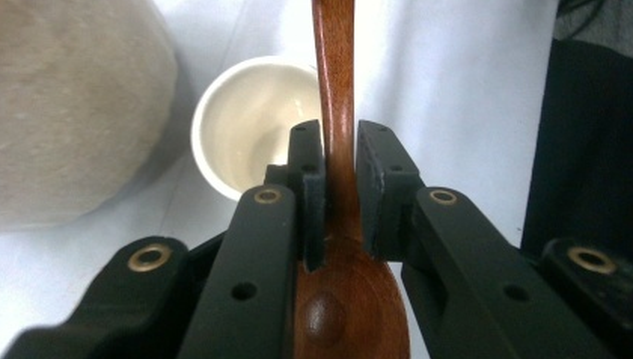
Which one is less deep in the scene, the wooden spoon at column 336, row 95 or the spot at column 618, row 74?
wooden spoon at column 336, row 95
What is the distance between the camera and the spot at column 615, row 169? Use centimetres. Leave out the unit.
25.9
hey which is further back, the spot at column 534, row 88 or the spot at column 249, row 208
spot at column 534, row 88
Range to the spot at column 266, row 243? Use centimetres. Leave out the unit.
6.4
